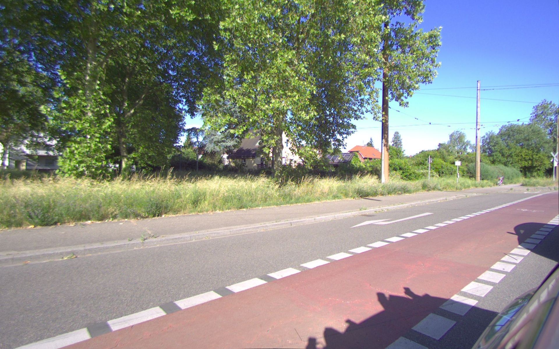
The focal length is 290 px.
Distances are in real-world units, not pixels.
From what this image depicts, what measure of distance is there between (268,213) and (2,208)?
21.9ft

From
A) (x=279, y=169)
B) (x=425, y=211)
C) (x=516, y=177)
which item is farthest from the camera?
(x=516, y=177)

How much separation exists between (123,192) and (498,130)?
67327 millimetres

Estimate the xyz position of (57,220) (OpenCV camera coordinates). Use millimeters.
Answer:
(-5365, 1174, 7091)

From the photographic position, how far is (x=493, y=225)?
8051 mm

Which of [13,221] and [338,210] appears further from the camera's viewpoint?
[338,210]

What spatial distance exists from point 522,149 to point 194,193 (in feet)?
199

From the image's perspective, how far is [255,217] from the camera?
8.58 metres

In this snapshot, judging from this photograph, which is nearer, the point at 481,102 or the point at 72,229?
the point at 72,229

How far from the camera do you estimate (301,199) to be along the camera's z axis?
39.6 feet

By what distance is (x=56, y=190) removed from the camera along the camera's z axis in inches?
308

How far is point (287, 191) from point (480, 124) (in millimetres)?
27288

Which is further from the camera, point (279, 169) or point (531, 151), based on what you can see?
point (531, 151)

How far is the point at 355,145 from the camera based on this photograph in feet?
254

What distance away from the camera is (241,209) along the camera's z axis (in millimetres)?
9799

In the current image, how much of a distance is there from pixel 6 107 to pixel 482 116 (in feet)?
141

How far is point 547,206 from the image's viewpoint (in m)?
12.7

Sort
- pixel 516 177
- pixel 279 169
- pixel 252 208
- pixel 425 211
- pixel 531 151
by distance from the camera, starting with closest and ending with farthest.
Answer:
pixel 252 208
pixel 425 211
pixel 279 169
pixel 516 177
pixel 531 151

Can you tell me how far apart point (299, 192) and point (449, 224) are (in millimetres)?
5525

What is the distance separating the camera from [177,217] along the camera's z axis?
26.8 ft

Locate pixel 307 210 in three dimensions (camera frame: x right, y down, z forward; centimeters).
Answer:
(113, 133, 1023)

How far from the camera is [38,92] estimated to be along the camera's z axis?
76.4ft

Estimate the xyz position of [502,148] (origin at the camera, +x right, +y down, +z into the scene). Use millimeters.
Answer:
(39266, -3844, 50172)
